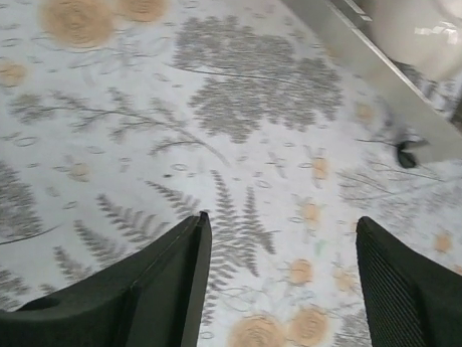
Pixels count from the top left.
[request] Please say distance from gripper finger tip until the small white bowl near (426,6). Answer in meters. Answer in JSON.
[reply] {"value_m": 0.197}
